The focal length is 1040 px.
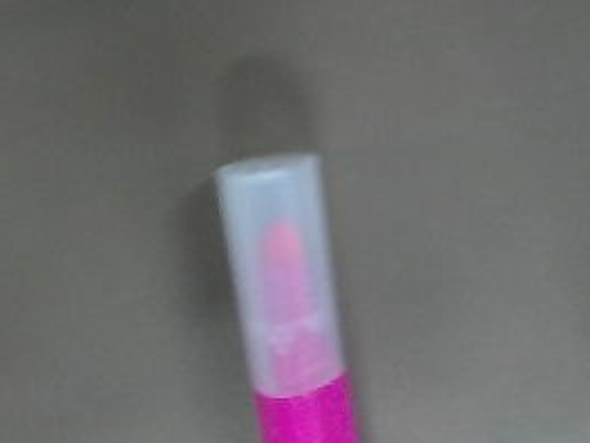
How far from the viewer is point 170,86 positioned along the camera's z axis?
17.8cm

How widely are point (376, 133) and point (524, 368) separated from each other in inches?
2.03

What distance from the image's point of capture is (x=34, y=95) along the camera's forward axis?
0.178 m

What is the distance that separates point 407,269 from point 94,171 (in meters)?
0.058

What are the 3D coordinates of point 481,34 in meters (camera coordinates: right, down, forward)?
(0.032, -0.032, 0.173)

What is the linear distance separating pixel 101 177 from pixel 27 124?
0.050 feet

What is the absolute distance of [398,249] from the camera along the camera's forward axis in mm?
186

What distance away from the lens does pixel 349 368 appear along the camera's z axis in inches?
7.69

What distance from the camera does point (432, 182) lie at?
18.1cm

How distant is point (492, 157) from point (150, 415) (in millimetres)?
79

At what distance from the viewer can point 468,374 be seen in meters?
0.192

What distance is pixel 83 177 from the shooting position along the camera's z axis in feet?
0.598

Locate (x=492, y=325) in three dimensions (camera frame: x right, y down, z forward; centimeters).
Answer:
(3.6, 1.9, 18.8)

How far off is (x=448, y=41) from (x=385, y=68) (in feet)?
0.038

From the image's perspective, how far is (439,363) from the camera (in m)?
0.192

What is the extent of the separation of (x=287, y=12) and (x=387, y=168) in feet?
0.107

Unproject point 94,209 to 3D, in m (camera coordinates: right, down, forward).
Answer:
(-0.035, -0.002, 0.184)

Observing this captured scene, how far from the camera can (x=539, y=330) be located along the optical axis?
187 mm
